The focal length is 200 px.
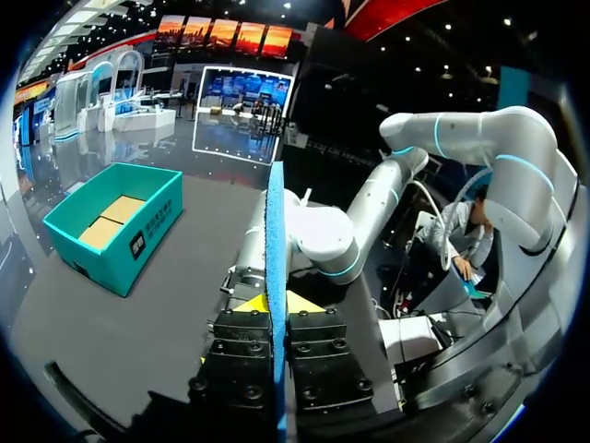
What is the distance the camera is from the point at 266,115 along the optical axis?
17.065ft

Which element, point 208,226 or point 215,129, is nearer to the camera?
point 208,226

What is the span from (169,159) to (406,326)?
3.65 m

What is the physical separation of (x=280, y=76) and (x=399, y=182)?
5.82 meters

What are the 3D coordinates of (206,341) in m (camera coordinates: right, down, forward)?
(-0.157, 0.231, 0.296)

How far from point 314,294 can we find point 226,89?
617.8 cm

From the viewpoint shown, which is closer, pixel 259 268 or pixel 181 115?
pixel 259 268

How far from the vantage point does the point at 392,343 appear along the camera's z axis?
57.7 centimetres

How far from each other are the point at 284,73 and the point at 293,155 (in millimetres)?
4267

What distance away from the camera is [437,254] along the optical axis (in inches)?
43.80

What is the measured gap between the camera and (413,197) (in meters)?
2.06

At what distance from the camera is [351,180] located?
2245 mm

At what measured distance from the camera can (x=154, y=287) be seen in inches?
13.66

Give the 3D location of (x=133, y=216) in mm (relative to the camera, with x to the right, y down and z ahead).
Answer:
(-323, -9, 312)

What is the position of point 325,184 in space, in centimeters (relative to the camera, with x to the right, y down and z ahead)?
(44.1, -43.5, 225.4)

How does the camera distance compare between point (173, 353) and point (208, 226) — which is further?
point (208, 226)

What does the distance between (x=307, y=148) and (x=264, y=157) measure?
1929 millimetres

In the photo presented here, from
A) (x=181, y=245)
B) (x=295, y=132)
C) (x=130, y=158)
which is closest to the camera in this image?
(x=181, y=245)

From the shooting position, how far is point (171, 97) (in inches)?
156.95

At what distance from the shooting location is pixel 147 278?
357 millimetres

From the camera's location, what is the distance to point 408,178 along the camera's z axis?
43.6cm

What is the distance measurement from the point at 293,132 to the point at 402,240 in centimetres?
185.9

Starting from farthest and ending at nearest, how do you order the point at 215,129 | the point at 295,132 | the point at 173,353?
the point at 215,129 → the point at 295,132 → the point at 173,353
